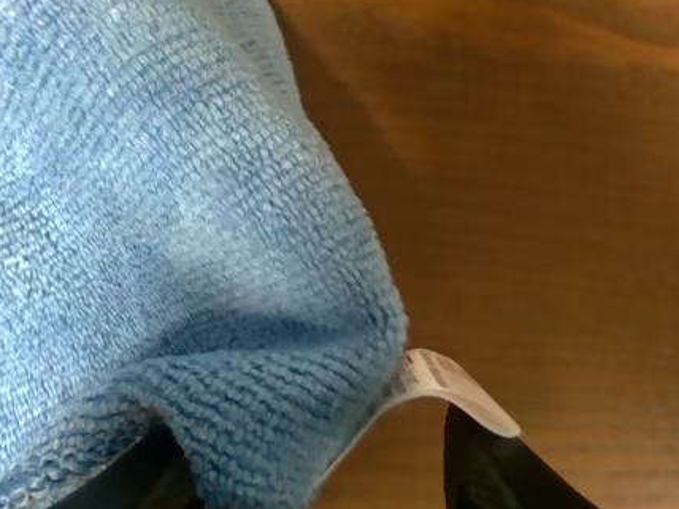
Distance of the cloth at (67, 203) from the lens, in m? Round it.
0.11 m
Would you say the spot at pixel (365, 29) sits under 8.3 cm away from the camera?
no
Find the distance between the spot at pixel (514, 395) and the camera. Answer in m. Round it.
0.13 m
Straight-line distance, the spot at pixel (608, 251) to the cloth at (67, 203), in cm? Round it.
13 cm
